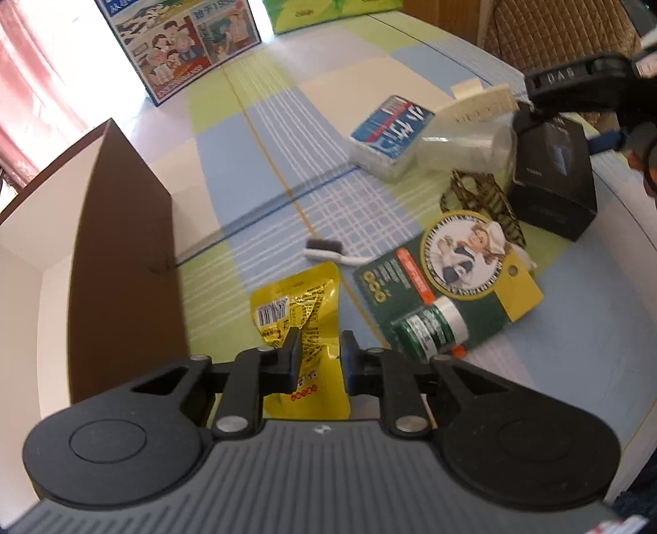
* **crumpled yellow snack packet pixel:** column 295, row 303
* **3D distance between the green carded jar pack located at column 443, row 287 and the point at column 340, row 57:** 36 centimetres
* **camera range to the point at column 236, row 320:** 22 centimetres
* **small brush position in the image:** column 329, row 250
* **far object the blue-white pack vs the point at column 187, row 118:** the point at column 187, row 118
